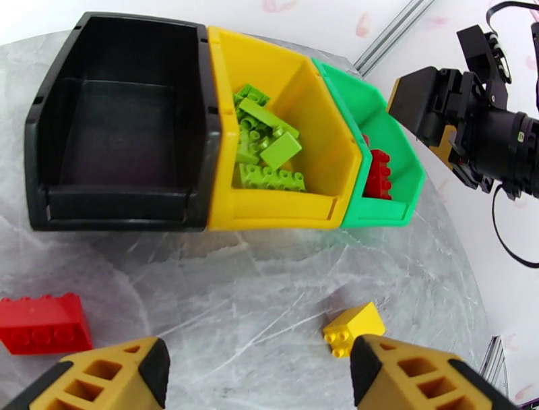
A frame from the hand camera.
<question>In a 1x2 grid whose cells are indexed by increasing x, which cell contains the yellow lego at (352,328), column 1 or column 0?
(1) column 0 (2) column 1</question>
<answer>2</answer>
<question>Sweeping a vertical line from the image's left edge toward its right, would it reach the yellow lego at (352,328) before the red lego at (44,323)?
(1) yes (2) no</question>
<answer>2</answer>
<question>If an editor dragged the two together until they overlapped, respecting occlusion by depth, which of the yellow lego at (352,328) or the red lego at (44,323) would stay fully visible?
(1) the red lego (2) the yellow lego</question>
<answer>1</answer>
